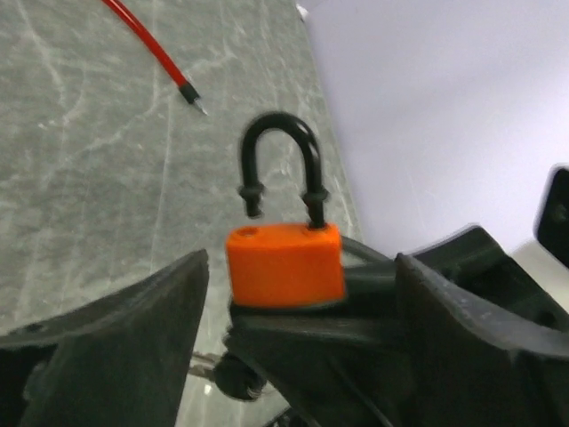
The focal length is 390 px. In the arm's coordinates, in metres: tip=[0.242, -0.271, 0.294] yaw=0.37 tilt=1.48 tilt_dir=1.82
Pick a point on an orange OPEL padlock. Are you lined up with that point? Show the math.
Orange OPEL padlock: pixel (283, 255)
Where the gripper would land if lowered vertically: (301, 260)
Error right in the picture ~ -0.017 m
Error up in the picture ~ -0.005 m
Picture right, in the arm's axes = (cos(yaw), sin(yaw)) = (cos(0.37), sin(0.37)) = (0.932, 0.362)
Picture up, in the arm's axes = (-sin(yaw), cos(yaw)) = (-0.362, 0.932)
Move = error right * picture right + error up * picture up = -0.017 * (0.932, 0.362) + (-0.005) * (-0.362, 0.932) = (-0.014, -0.011) m
New position = tip + move = (0.242, -0.271) + (-0.014, -0.011) = (0.228, -0.282) m
Distance to move = sqrt((-0.014)**2 + (-0.011)**2) = 0.018 m
Lined up (within 0.02 m)? 0.018 < 0.02, so yes
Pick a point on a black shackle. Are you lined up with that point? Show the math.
Black shackle: pixel (275, 120)
Where the gripper would land if lowered vertically: (301, 260)
Error right in the picture ~ -0.038 m
Error up in the picture ~ 0.035 m
Picture right, in the arm's axes = (cos(yaw), sin(yaw)) = (cos(0.37), sin(0.37)) = (0.932, 0.362)
Picture up, in the arm's axes = (-sin(yaw), cos(yaw)) = (-0.362, 0.932)
Move = error right * picture right + error up * picture up = -0.038 * (0.932, 0.362) + 0.035 * (-0.362, 0.932) = (-0.048, 0.019) m
New position = tip + move = (0.242, -0.271) + (-0.048, 0.019) = (0.194, -0.252) m
Distance to move = sqrt((-0.048)**2 + 0.019**2) = 0.052 m
Lined up (within 0.02 m)? 0.052 >= 0.02, so no
